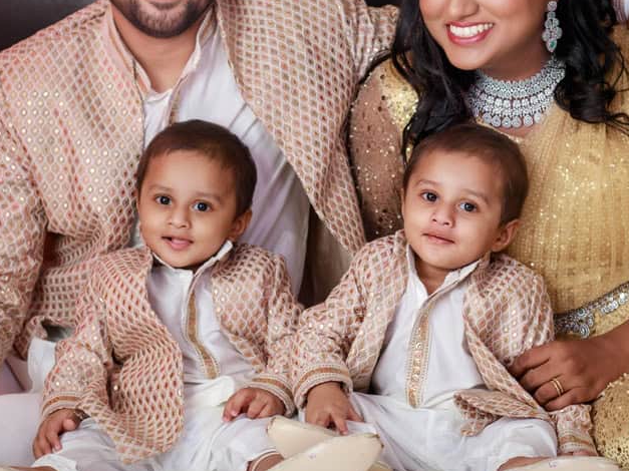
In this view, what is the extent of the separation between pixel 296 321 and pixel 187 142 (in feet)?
1.14

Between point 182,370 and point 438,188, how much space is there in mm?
500

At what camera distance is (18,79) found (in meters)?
2.30

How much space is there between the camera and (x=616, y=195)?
217 cm

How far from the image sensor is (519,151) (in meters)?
2.13

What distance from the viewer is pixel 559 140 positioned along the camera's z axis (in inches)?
86.6

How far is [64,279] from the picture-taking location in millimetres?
2336

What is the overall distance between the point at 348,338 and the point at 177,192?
366 millimetres

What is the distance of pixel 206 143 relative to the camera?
2070 millimetres

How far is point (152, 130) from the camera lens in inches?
91.1

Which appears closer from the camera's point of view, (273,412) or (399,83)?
(273,412)

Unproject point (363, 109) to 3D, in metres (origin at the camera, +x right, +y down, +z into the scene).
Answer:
(0.09, -0.23, 2.36)

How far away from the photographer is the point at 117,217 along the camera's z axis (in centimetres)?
227

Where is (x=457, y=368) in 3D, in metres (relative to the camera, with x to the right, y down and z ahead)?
(0.23, 0.21, 2.04)

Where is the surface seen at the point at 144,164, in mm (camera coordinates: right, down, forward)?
(-278, -116, 2105)

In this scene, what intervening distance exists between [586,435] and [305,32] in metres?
0.91

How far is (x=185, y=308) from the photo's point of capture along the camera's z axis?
2.09 meters

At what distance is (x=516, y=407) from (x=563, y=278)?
0.34 meters

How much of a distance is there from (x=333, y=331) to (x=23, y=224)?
60 centimetres
